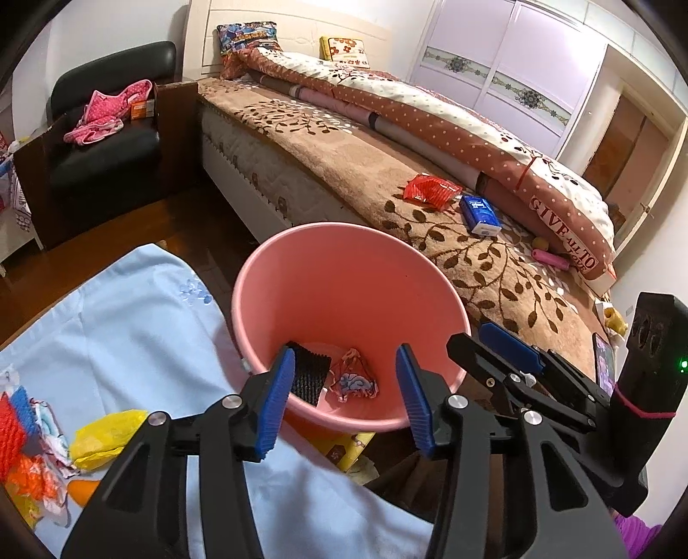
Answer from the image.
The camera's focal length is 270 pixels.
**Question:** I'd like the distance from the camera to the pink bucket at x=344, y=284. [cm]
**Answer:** 34.4 centimeters

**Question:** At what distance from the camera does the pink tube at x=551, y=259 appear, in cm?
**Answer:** 39.8 centimeters

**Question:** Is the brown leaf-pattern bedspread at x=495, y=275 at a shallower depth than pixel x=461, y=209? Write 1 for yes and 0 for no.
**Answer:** 1

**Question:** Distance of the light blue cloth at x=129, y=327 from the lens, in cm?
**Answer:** 18.3 centimeters

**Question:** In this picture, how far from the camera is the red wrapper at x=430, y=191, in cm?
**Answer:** 40.5 centimeters

